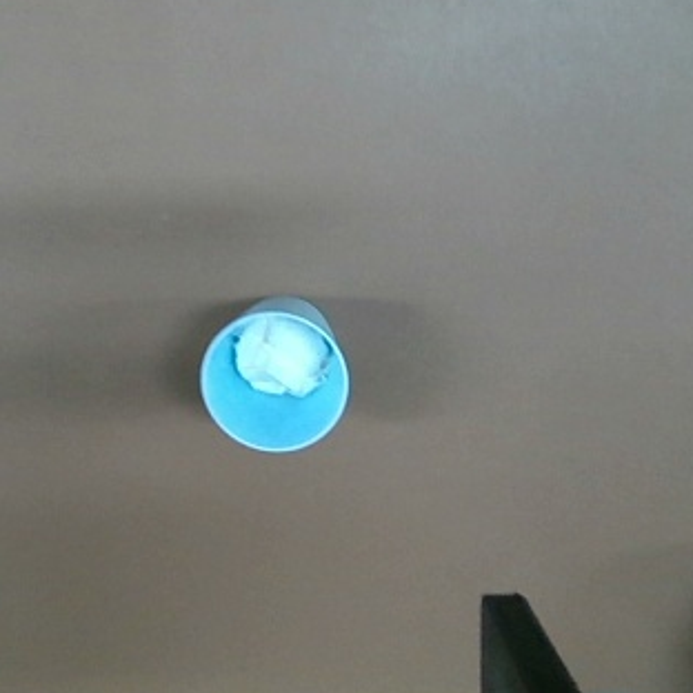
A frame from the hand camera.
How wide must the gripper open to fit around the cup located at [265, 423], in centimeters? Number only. 8.7
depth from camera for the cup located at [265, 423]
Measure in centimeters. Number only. 49.0
